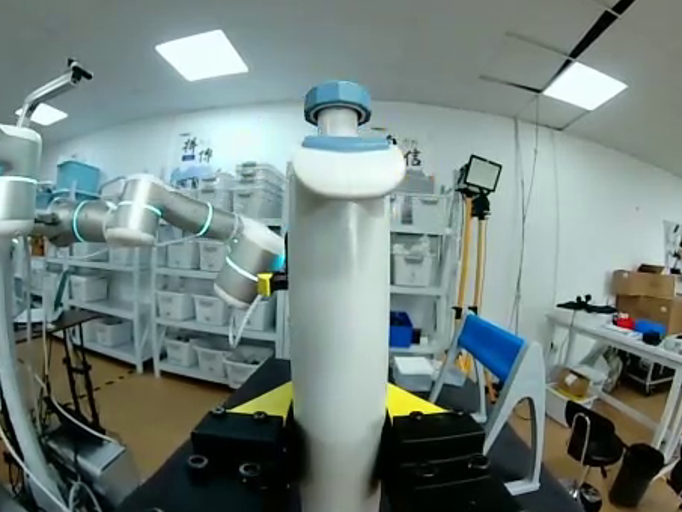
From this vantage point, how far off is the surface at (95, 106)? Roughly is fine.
2.4 meters.
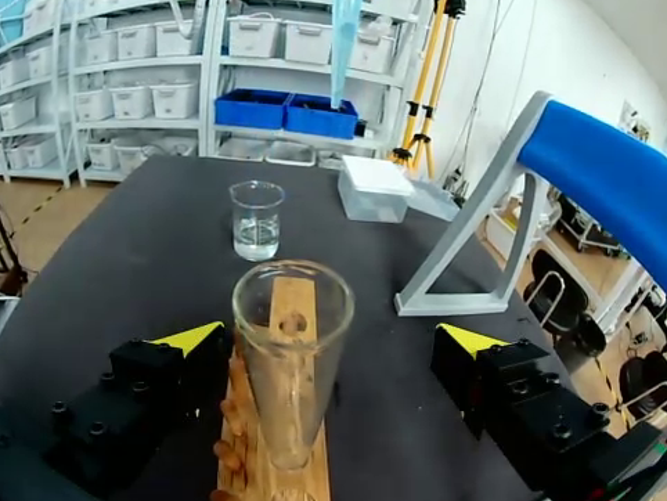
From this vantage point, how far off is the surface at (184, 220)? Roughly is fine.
0.4 meters.
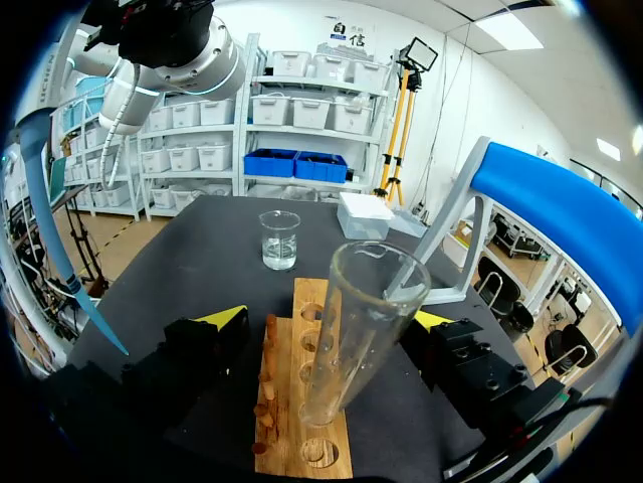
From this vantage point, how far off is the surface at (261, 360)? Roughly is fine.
0.2 meters.
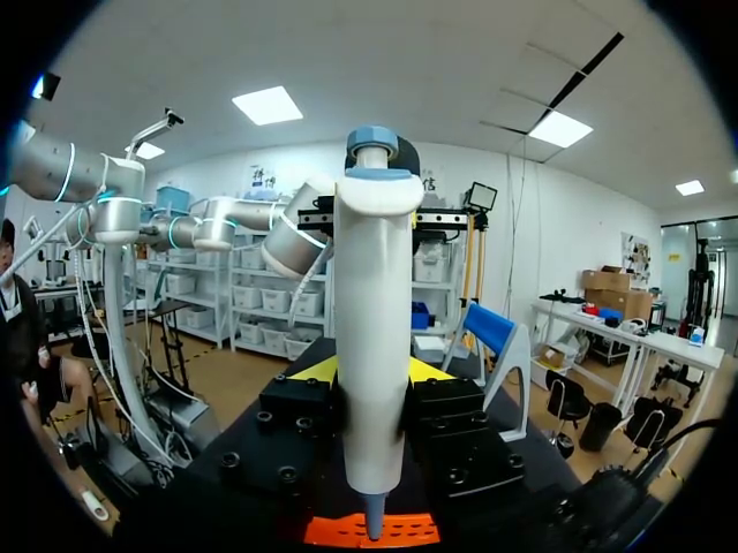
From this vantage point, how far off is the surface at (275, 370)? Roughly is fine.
2.1 meters.
